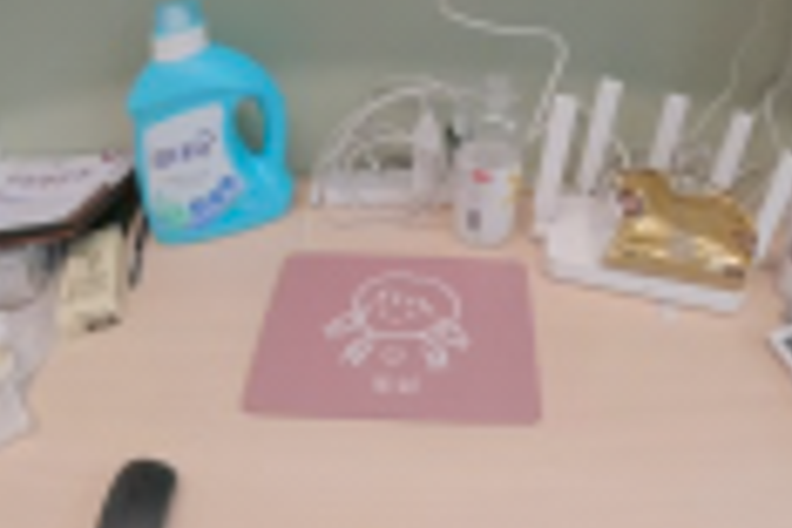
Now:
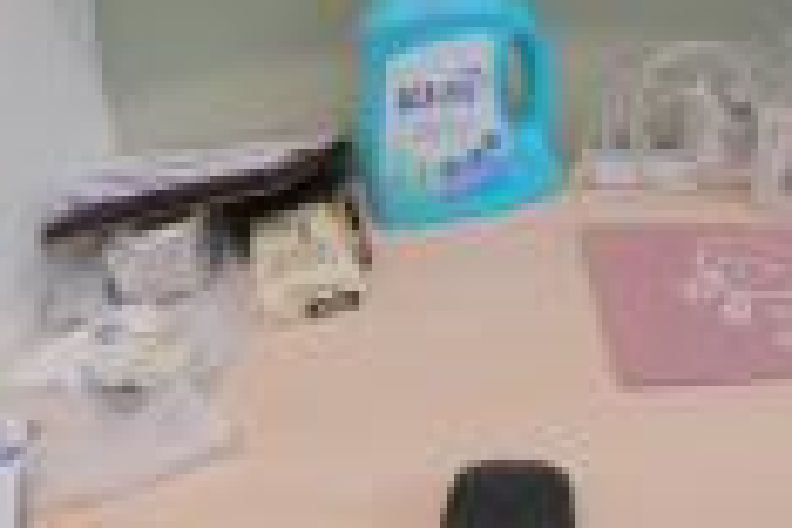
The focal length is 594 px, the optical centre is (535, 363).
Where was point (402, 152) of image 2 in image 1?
[161, 195]
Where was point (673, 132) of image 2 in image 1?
[406, 154]
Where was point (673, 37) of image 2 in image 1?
[413, 69]
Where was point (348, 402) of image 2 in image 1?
[93, 404]
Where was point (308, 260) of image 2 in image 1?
[89, 288]
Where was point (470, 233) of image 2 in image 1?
[210, 255]
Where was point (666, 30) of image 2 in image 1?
[406, 63]
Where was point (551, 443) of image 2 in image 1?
[185, 449]
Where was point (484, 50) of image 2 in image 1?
[214, 116]
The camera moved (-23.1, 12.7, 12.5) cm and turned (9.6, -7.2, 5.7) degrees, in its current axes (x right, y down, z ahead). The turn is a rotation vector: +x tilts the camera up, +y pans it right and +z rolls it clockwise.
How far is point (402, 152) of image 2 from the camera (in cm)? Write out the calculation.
Match in image 1: (161, 195)
Lens distortion: too large to triangulate
Depth by eye ≈ 46.4 cm
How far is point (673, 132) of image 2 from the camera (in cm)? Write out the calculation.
Match in image 1: (406, 154)
Lens distortion: too large to triangulate
Depth by eye ≈ 59.9 cm
